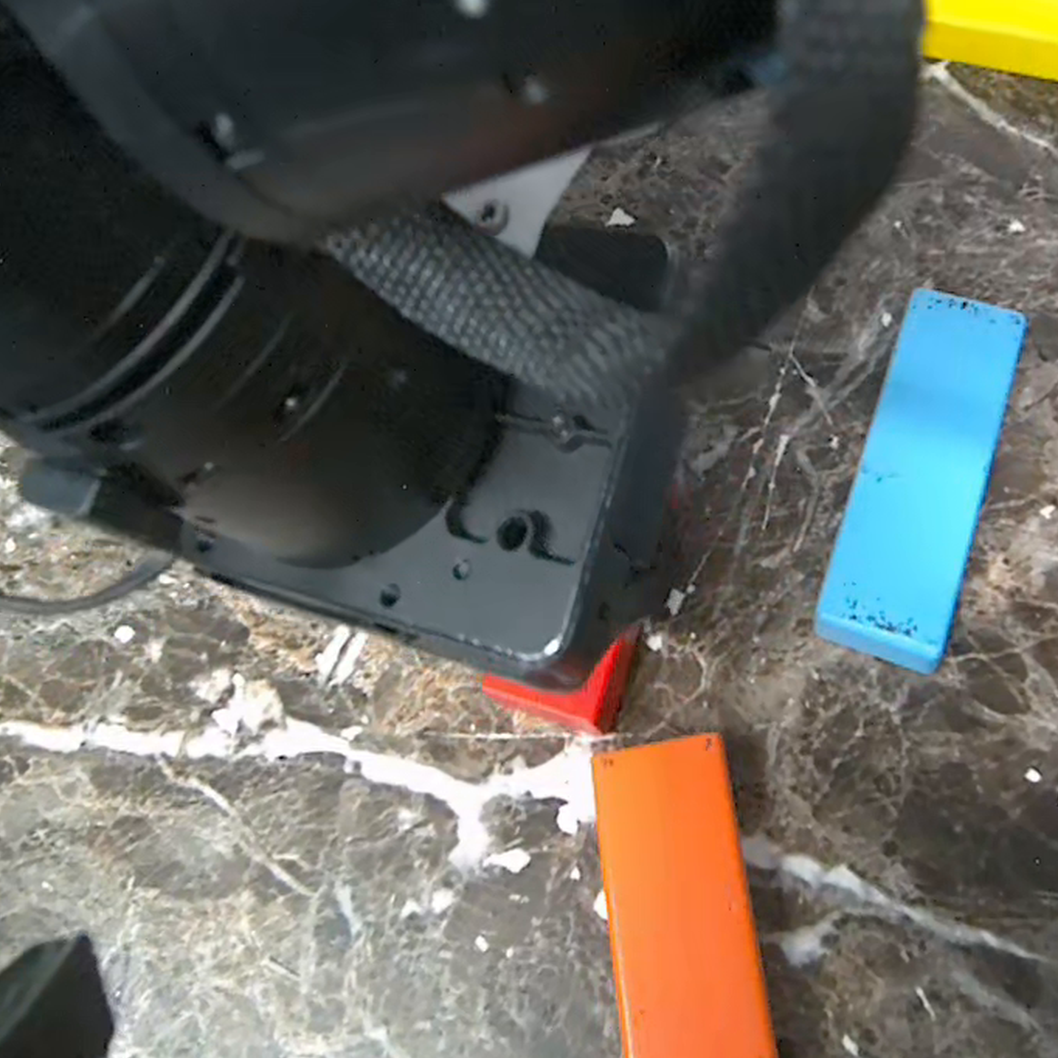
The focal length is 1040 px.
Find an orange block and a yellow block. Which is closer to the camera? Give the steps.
Orange block: at (695, 1021), depth ~ 20.4 cm
Yellow block: at (1016, 13), depth ~ 30.1 cm
Depths: 20.4 < 30.1
Closer: orange block
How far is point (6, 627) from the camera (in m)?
0.28
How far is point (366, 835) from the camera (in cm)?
24.4
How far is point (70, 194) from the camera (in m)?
0.10
